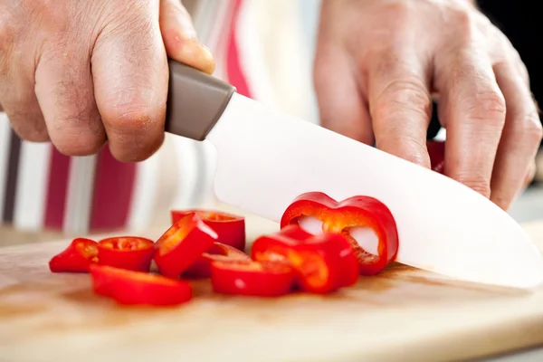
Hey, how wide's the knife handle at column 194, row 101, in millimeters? 27 millimeters
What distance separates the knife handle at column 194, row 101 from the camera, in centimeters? 39.6 centimeters
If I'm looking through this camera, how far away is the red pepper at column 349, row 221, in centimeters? 37.5 centimeters
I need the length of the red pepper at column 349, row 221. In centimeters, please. 4.0 centimeters
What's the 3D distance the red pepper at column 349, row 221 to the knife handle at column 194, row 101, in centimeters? 7.6 centimeters
